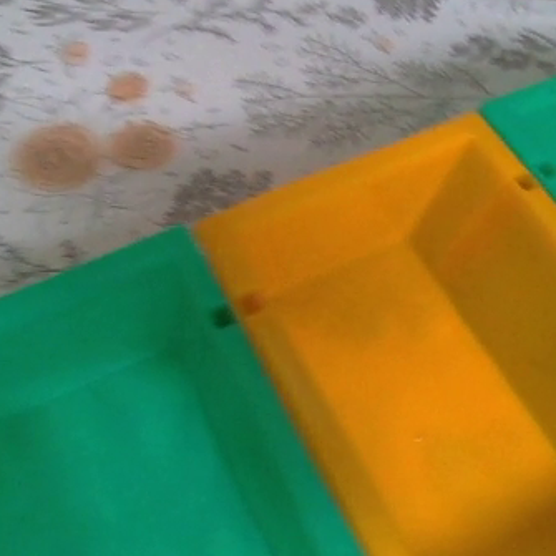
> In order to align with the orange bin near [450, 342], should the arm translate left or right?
Right, that's it.
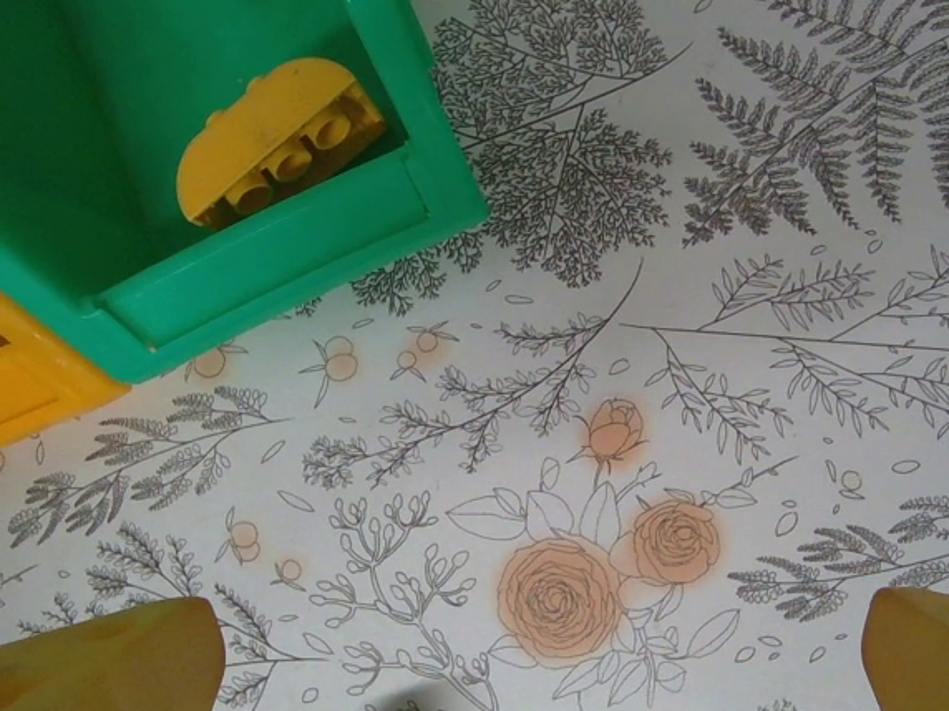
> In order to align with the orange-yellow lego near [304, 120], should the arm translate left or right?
Left, that's it.
